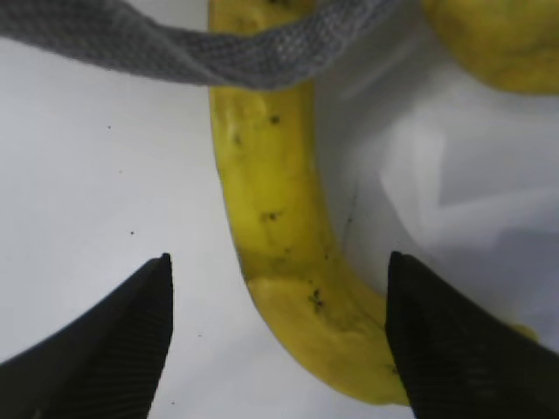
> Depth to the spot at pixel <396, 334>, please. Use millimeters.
Roughly 112 millimeters.
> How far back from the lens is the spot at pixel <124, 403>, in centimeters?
It's about 8.7 centimeters away.
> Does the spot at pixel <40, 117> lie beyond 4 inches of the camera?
Yes.
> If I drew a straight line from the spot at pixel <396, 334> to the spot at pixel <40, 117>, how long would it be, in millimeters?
Straight line: 165 millimeters.
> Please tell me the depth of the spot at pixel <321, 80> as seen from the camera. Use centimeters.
Roughly 16.9 centimeters.
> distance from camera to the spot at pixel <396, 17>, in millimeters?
It's about 161 millimeters away.
